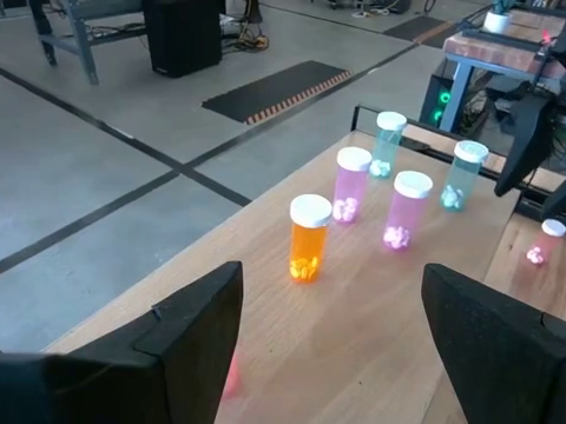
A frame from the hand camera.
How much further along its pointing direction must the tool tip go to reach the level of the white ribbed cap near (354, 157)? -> That'd be 195 mm.
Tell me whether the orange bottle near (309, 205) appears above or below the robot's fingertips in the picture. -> The orange bottle near (309, 205) appears above the robot's fingertips in the picture.
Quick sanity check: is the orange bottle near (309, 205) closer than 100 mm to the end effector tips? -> No
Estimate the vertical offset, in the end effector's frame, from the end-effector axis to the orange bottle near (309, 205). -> Shift 22 mm down.
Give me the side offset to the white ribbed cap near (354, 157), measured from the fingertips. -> Something like 27 mm right.
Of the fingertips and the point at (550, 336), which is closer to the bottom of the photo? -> The point at (550, 336) is nearer the bottom of the photo than the fingertips.
